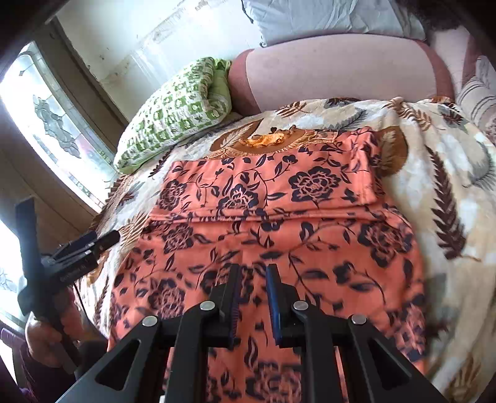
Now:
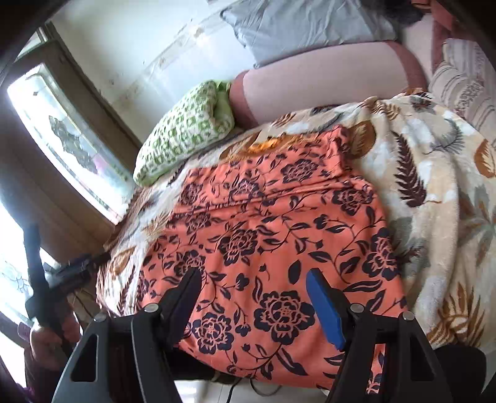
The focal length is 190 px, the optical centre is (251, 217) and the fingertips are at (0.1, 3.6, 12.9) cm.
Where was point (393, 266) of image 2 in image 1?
[422, 347]
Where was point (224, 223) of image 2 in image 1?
[210, 248]
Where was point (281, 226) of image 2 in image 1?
[287, 270]
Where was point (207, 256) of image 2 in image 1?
[187, 292]
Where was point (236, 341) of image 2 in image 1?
[223, 402]
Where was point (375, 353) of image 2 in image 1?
out of view
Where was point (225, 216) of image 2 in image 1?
[211, 235]
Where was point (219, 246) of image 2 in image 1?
[201, 283]
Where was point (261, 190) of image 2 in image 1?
[262, 206]
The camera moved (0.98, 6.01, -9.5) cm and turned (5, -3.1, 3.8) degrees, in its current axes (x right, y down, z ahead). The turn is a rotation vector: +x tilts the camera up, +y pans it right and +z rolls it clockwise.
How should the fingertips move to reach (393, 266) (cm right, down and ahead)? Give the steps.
Same point in image 1: (422, 347)
Lens distortion: too large to triangulate
Depth ≈ 16.6 cm
Right of the camera ≈ 16.1 cm
Down from the camera ≈ 5.5 cm
From the fingertips = (right, down, depth) − fingertips = (16.1, 5.5, 16.6) − (0.1, 3.6, 12.9) = (16.0, 1.9, 3.7) cm
Is that point where the fingertips would close? no
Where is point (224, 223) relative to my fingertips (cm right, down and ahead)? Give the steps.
Same point in image 1: (210, 248)
Lens distortion: small
Corrected for the turn = (210, 248) rotated by (-5, 3.1, -3.8) degrees = (223, 267)
Disparity in y = 267 − 223 = 44 px
Pixels from centre = 267 − 217 = 50 px
Depth = (focal length × move down − pixels from centre × move ahead) / disparity = (190 × 6.01 − 50 × (-9.5)) / 44 = (1141.9 − (-475)) / 44 = 1616.9 / 44 = 36.7 cm
Right of the camera = (x − centre x) × depth / focal length = (224 − 251) × 36.7 / 190 = -5.2 cm
Down from the camera = (y − centre y) × depth / focal length = (223 − 217) × 36.7 / 190 = 1.2 cm
From the fingertips = (right, down, depth) − fingertips = (-5.2, 1.2, 36.7) − (0.1, 3.6, 12.9) = (-5.3, -2.4, 23.8) cm
Is that point where the fingertips would close? no
